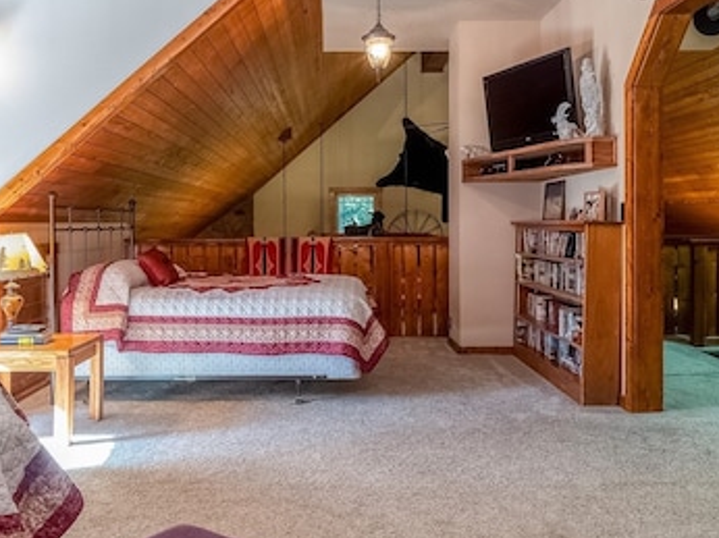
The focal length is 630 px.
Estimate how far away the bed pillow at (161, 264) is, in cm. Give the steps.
Endpoints: (147, 248), (169, 286)
True span ≈ 32.3 cm
Apparent span = √((169 − 147)² + (286 − 248)²) = 44 px
Distance = focal length × true span ÷ apparent span = 630 × 32.3 ÷ 44 = 462.5 cm
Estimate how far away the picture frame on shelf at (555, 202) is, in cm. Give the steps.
Endpoints: (554, 180), (554, 220)
True span ≈ 32.0 cm
Apparent span = 220 − 180 = 40 px
Distance = focal length × true span ÷ apparent span = 630 × 32.0 ÷ 40 = 504.0 cm
